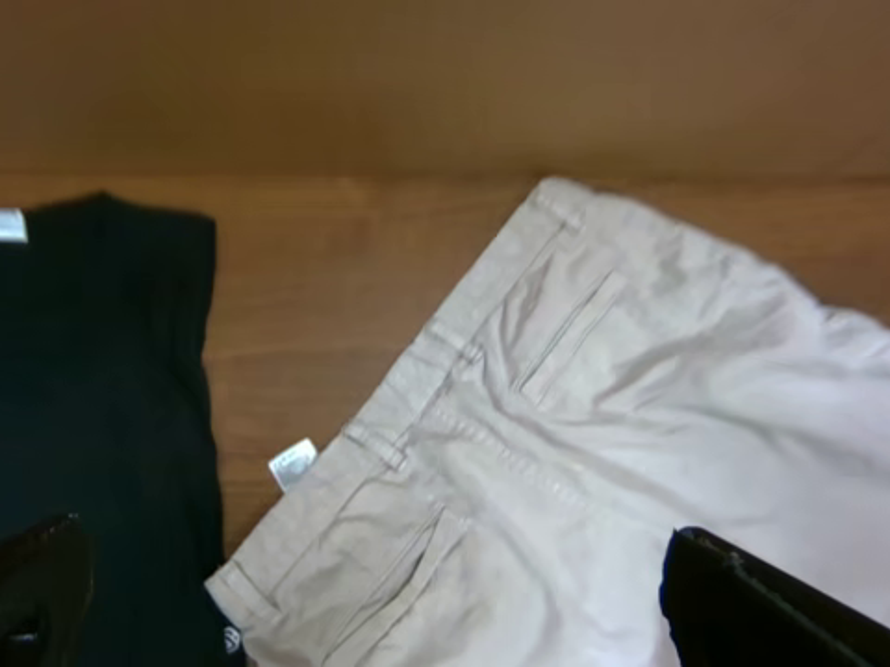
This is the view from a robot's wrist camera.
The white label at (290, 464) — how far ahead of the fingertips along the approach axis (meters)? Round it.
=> The white label at (290, 464): 0.31m.
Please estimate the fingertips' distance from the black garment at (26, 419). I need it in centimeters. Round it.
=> 45cm from the fingertips.
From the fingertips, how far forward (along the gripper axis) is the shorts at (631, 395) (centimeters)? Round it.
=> 34cm in the pointing direction.
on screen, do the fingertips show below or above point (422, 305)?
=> The fingertips appear below point (422, 305) in the image.
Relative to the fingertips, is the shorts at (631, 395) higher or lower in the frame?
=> In the frame, the shorts at (631, 395) appears higher than the fingertips.
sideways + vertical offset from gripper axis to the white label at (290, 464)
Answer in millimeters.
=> You'd move 71mm to the left and 224mm down.
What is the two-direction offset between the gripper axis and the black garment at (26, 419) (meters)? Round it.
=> Move 0.27m to the left and 0.18m down.
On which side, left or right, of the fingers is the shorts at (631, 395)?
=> Going by the photo, right.
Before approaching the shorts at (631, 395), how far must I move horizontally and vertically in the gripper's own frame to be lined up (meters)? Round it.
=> It's 0.20m to the right and 0.18m down.
